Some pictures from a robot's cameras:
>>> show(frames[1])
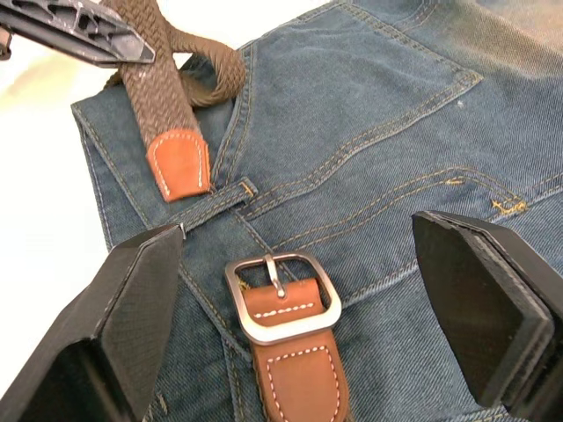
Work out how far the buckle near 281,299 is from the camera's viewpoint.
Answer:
13.1 centimetres
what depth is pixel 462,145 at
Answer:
20.5 centimetres
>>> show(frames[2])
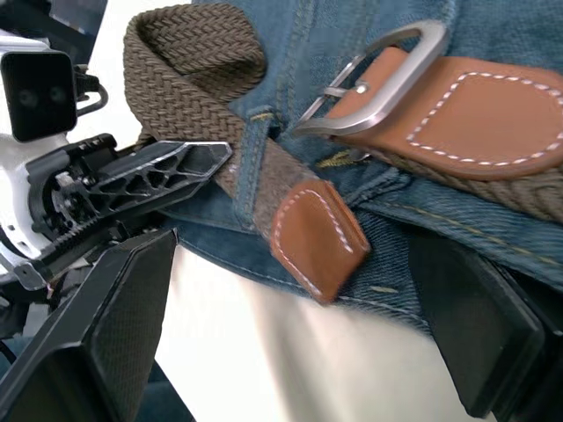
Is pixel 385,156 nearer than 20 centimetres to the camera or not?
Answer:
yes
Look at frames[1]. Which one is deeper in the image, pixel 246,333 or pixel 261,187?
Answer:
pixel 261,187
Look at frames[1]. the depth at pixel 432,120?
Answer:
21.7 centimetres
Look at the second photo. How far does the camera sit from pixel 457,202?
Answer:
8.0 centimetres
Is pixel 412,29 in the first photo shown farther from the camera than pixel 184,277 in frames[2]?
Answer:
yes
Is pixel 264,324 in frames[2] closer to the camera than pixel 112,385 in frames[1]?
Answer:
no
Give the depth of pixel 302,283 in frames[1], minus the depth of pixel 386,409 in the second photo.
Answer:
3.9 centimetres
